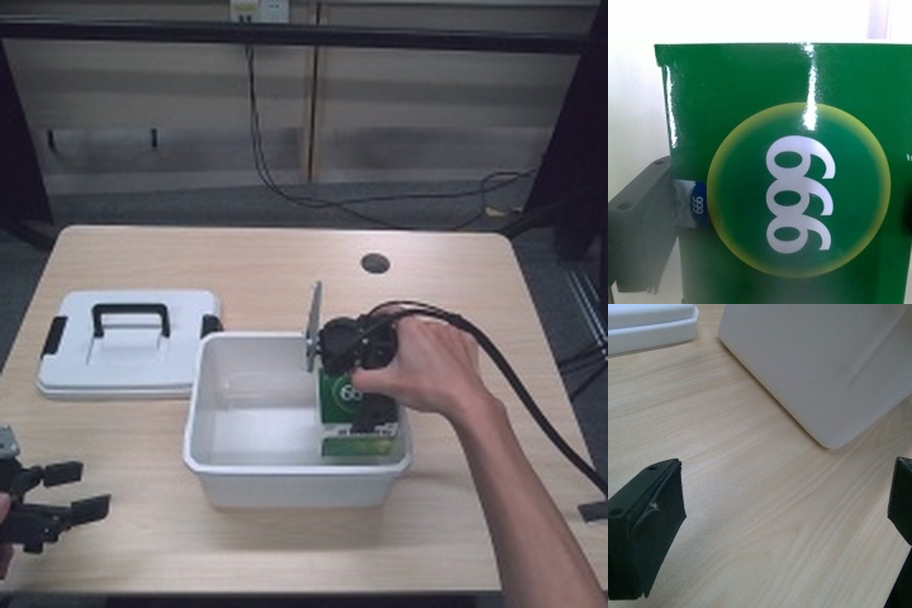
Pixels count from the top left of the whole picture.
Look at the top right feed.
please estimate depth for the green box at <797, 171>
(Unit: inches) 3.0 inches
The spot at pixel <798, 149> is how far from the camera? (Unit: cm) 7.4 centimeters
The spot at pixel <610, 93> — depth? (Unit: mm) 203 millimeters
